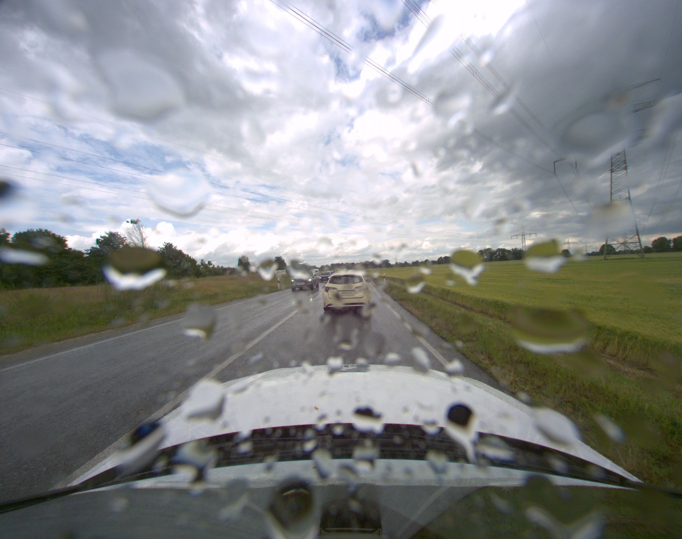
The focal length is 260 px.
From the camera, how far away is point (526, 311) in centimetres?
877

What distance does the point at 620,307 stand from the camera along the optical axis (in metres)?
9.10

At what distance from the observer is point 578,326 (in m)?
6.98

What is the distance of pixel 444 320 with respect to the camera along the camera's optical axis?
6815mm

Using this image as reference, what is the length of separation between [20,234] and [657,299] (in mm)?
81360

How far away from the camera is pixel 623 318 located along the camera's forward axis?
7.33 metres

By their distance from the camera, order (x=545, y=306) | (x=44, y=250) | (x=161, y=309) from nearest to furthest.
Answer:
1. (x=545, y=306)
2. (x=161, y=309)
3. (x=44, y=250)

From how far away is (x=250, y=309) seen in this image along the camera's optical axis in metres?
10.6

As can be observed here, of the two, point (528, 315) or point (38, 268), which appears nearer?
point (528, 315)

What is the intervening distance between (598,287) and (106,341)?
24.8 m

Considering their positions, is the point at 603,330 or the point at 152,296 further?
the point at 152,296

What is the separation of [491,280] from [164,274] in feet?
292

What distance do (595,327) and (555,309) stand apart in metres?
2.43

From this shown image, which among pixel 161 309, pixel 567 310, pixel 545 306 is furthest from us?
pixel 161 309

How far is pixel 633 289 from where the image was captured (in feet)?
49.9

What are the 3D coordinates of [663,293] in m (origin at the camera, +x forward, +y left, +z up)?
(12.92, -16.10, -1.29)

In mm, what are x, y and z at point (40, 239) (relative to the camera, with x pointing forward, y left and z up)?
(47344, 56691, 5181)

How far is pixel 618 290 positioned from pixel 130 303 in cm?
2537

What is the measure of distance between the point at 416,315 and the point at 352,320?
2030 millimetres

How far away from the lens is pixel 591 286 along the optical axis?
1768 centimetres

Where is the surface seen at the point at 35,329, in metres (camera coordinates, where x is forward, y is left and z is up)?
(2.82, 3.43, -0.67)

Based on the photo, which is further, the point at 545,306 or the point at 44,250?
the point at 44,250

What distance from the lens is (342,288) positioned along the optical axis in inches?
334
